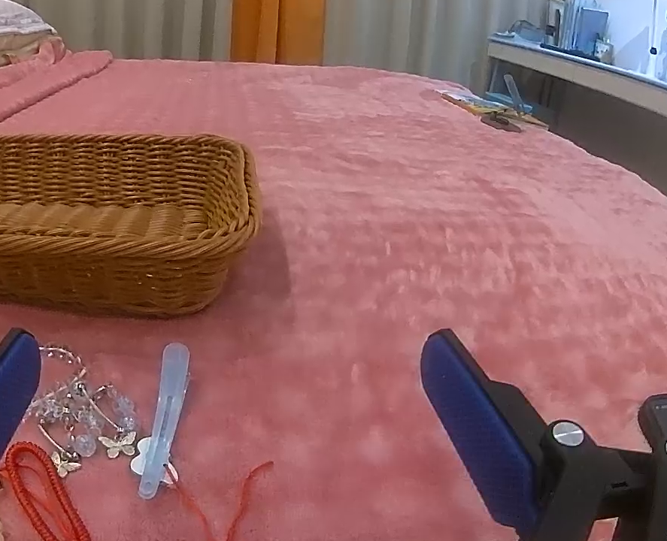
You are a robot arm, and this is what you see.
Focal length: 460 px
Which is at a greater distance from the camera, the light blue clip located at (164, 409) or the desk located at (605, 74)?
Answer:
the desk
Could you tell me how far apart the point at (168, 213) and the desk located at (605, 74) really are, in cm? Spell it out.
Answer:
one hundred fifty-nine centimetres
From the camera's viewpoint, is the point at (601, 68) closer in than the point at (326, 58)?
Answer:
yep
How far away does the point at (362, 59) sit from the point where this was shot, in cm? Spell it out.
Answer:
two hundred centimetres
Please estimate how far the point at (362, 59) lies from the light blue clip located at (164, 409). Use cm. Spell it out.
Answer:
two hundred ten centimetres
